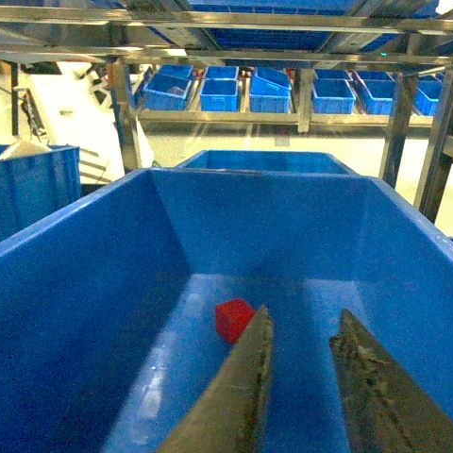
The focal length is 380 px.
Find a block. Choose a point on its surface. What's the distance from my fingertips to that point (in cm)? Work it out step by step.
Where the fingertips would meet: pixel (303, 322), depth: about 10.1 cm
Block: pixel (234, 319), depth: about 43.3 cm
Ahead = object depth - fingertip depth = 43.3 - 10.1 = 33.2 cm
Right of the fingertips: about -4.9 cm
Down from the fingertips: about 7.1 cm
Straight-line distance = sqrt(ahead^2 + right^2 + down^2) = sqrt(33.2^2 + (-4.9)^2 + 7.1^2) = 34.3 cm
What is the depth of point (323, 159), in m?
0.942
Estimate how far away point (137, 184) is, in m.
0.504
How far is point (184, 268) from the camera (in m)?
0.598
